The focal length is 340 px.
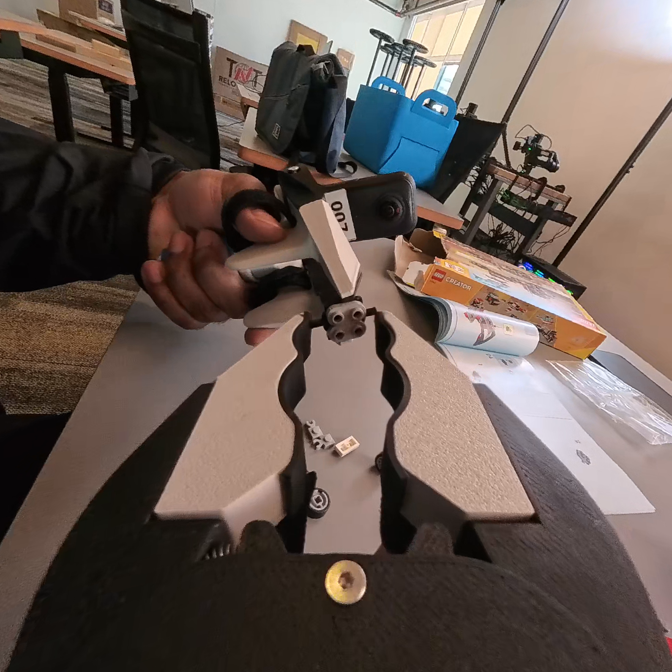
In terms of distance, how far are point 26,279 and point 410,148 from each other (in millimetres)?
1385

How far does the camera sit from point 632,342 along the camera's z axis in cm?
235.5

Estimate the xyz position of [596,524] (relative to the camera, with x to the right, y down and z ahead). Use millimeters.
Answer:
(48, 35, 60)

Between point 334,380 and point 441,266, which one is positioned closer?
point 334,380

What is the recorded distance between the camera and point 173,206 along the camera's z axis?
22.9 centimetres

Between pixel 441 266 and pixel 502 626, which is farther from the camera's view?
pixel 441 266

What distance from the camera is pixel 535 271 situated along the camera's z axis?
242.3 cm

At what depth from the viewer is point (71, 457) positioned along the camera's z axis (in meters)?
0.169

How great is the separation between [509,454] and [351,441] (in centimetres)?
15.9

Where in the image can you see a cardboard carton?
(240, 75)

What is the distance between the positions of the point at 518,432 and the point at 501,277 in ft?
1.614

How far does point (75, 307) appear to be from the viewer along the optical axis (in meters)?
1.360

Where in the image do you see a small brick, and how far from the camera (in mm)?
(346, 324), 140 mm

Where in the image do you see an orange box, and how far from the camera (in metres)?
(512,299), 0.461 metres

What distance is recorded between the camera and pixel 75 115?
11.305ft

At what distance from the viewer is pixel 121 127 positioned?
3.029m

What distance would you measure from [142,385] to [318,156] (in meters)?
0.916

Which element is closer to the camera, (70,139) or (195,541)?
(195,541)

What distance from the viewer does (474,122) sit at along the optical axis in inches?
54.65

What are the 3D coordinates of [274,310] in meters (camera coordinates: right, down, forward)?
(-0.035, -0.014, 0.196)
